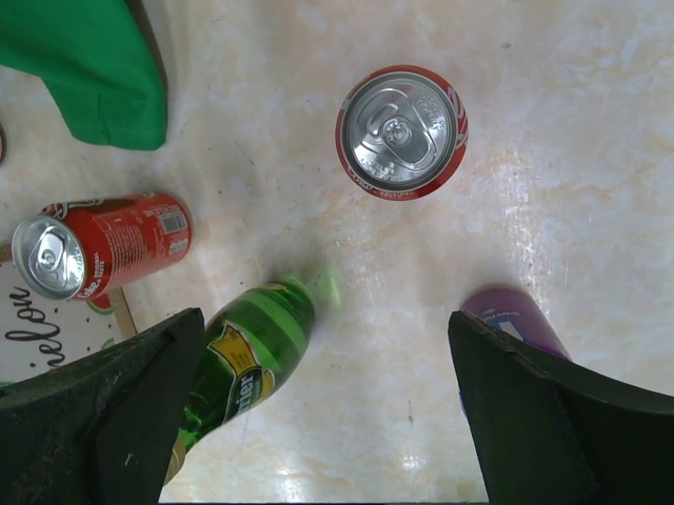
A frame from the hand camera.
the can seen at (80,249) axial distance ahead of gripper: 80 millimetres.
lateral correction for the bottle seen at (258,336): 45 millimetres left.
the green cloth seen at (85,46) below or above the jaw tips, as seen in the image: Above.
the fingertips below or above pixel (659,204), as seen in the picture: Below.
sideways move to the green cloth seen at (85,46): 174 millimetres left.
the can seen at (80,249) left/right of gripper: Left.
